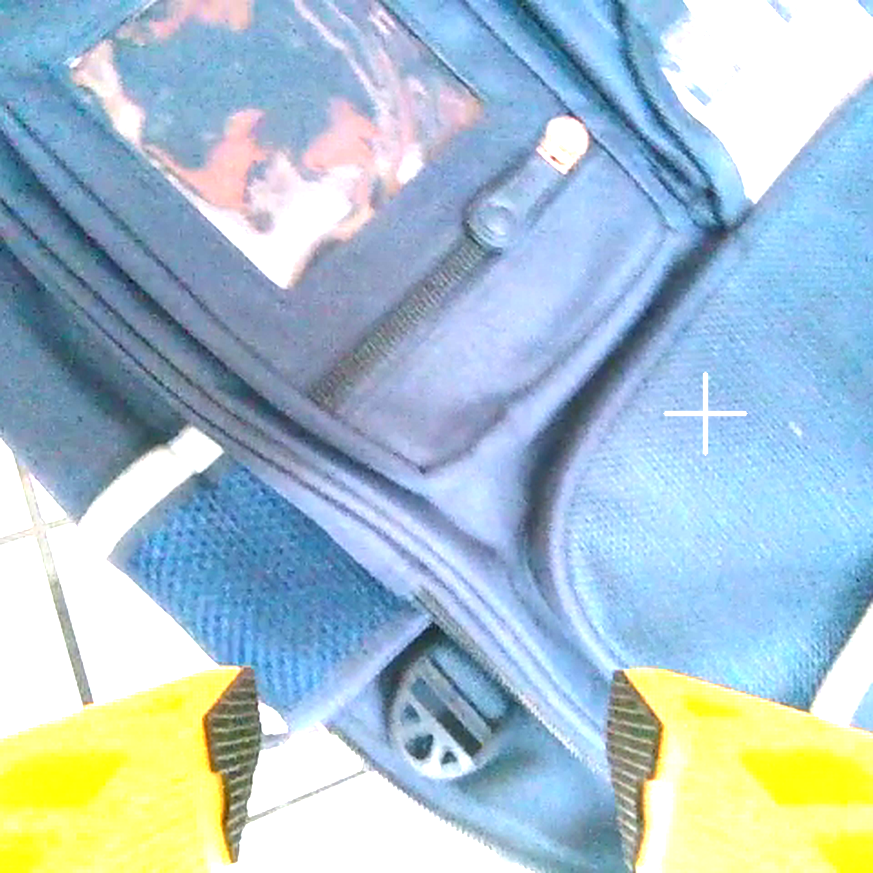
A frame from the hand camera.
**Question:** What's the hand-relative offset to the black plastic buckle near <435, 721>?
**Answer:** Right 0.002 m, then down 0.073 m, then forward 0.064 m.

